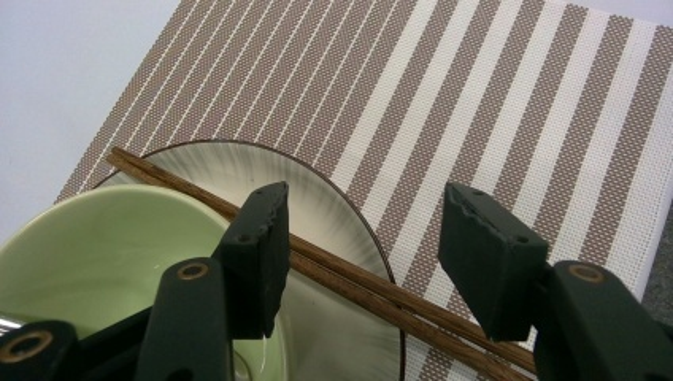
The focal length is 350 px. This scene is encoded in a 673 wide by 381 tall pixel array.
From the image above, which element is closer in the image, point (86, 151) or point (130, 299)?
point (130, 299)

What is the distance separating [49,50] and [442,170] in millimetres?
280

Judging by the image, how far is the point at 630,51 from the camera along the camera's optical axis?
0.181 metres

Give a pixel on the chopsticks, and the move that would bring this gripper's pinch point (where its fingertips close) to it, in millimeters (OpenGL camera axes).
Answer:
[334,265], offset (-9, -22, -25)

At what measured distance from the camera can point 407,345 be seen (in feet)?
0.532

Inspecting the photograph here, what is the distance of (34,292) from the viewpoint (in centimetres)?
13.5

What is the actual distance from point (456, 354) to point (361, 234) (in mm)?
58

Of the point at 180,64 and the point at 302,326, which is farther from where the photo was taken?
the point at 180,64

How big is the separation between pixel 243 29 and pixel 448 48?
0.421 ft

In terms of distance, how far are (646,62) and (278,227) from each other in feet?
0.701

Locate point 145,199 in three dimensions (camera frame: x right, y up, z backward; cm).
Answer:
(-6.8, -0.3, -12.3)

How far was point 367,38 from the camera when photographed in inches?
8.11

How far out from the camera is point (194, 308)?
0.059 metres

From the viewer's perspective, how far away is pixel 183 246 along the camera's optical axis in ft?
0.520

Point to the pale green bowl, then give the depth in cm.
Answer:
[103, 262], 15.0 cm

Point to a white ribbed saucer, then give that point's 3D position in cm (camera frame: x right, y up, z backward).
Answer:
(334, 215), at (0.0, -1.1, -16.1)

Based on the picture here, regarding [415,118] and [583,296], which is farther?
[415,118]

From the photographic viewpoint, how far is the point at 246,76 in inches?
8.33

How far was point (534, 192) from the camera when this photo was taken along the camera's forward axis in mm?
170

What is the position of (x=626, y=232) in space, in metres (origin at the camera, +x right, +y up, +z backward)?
(0.137, -0.020, -0.160)
